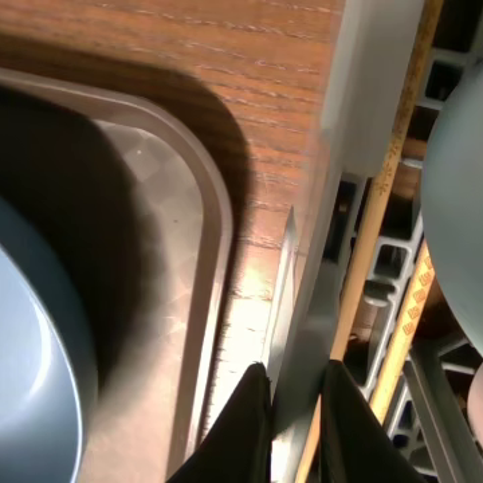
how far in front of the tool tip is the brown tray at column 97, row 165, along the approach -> 4.2 in.
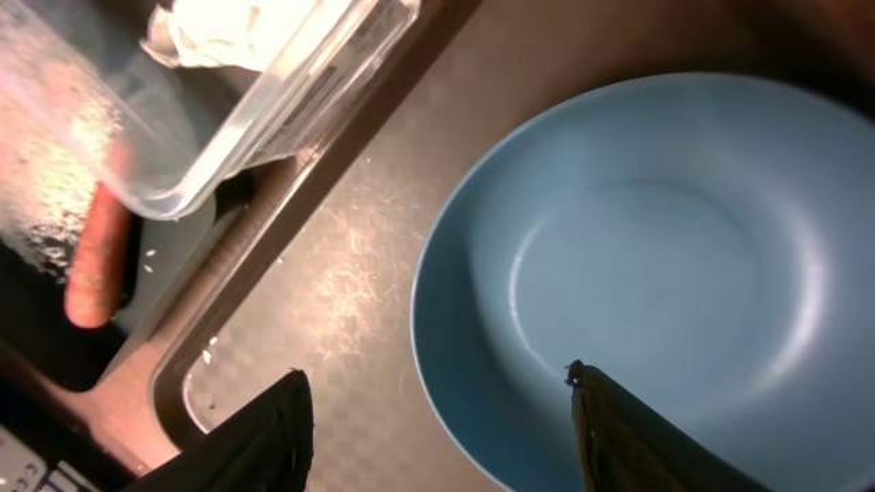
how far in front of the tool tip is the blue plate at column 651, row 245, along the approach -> 4.9 in.
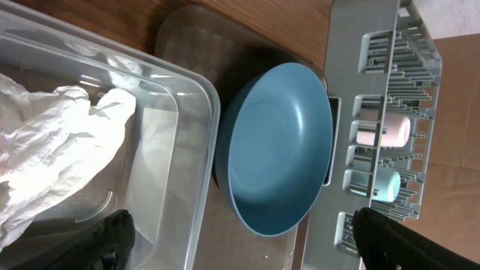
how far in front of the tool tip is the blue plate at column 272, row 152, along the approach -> 8.7 in.
